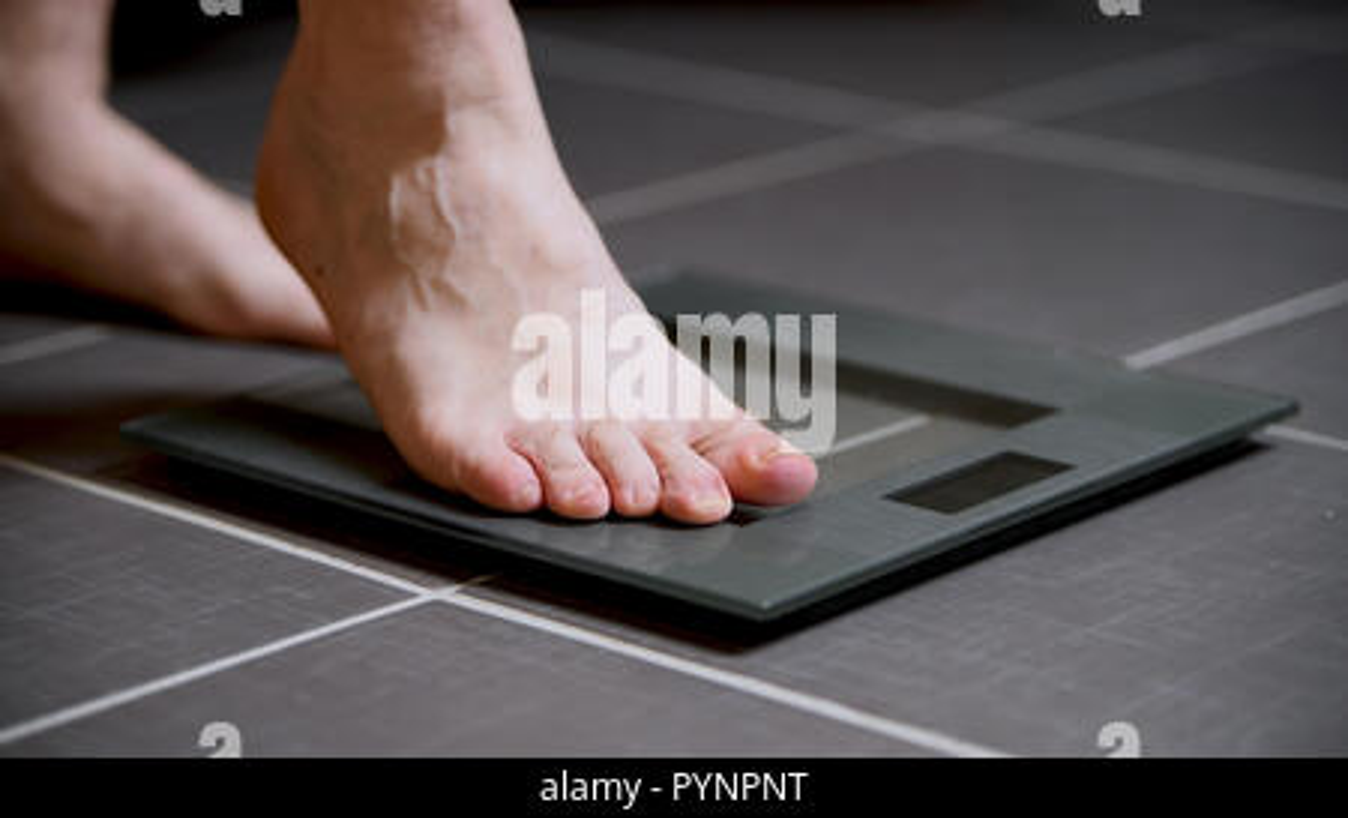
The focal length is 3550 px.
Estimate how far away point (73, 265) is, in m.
1.437
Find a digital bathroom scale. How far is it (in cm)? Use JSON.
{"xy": [870, 498], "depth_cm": 113.7}
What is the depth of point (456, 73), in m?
1.210
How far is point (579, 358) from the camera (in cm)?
117.3
